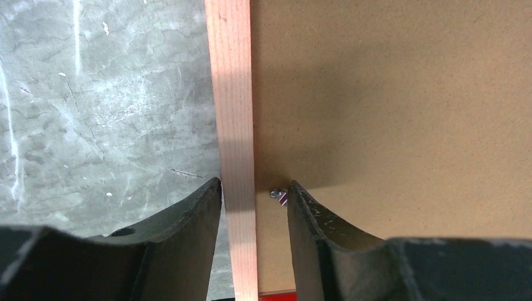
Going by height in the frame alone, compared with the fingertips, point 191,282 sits lower.
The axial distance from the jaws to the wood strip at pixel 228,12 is 3 cm.
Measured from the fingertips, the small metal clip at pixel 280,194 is 2 cm away.
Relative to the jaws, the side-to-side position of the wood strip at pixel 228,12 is 1 cm left.
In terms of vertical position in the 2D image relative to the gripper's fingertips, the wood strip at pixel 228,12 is further up.
